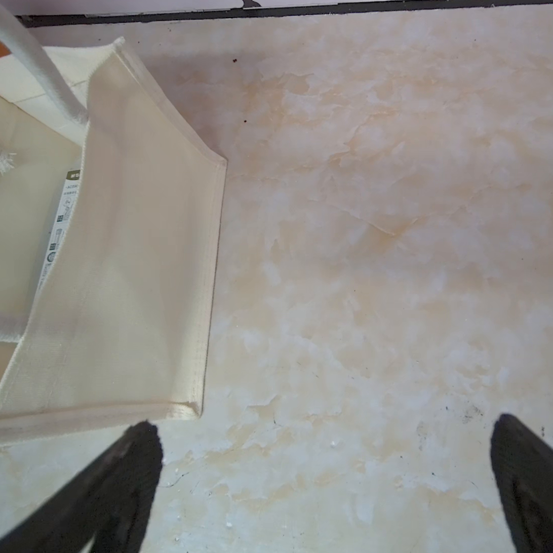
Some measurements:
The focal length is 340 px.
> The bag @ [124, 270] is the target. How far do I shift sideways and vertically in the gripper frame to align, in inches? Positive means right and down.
(-5.4, 1.0)
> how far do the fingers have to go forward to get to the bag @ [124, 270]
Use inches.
5.3
